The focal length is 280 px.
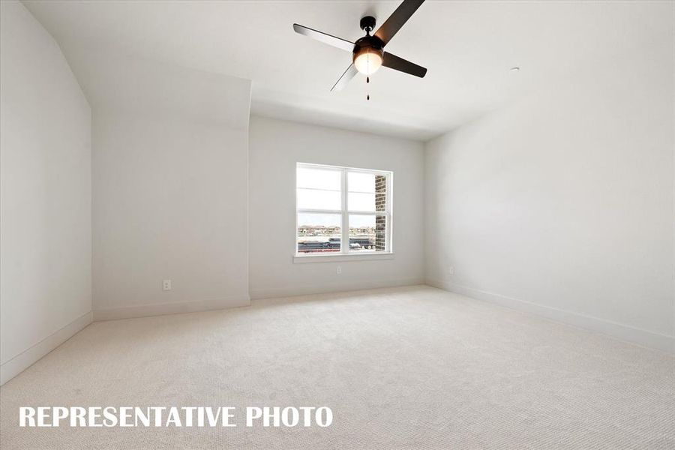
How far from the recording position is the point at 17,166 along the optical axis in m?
2.02

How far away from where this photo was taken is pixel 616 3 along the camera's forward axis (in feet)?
6.88

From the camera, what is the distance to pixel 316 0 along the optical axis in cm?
208

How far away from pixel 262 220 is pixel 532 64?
3.80 m

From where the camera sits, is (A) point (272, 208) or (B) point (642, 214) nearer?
(B) point (642, 214)

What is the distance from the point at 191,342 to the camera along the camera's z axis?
2574mm

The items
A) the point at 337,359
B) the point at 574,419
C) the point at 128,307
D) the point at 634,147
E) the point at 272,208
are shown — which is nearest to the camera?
the point at 574,419

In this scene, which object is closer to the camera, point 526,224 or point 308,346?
point 308,346

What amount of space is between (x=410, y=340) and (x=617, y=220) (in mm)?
2391

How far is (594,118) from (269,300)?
4.48 meters

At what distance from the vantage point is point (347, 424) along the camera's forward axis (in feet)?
4.93

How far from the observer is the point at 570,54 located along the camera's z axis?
2695 millimetres

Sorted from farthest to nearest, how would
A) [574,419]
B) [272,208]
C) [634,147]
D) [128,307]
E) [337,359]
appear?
[272,208] > [128,307] > [634,147] > [337,359] > [574,419]

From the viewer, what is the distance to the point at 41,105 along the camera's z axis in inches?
90.3

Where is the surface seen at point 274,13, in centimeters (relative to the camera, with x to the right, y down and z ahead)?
(-51, -170, 223)

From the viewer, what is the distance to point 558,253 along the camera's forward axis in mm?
3248

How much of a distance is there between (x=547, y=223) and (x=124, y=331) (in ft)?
16.1

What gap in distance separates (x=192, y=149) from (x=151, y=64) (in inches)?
38.8

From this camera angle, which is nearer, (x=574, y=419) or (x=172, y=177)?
(x=574, y=419)

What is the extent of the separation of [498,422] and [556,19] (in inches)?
118

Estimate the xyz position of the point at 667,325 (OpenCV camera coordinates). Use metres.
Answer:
(2.91, 0.89, 2.44)

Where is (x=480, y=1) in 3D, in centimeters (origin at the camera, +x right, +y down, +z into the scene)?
(108, -168, 209)

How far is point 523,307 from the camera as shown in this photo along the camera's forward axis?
11.8 ft
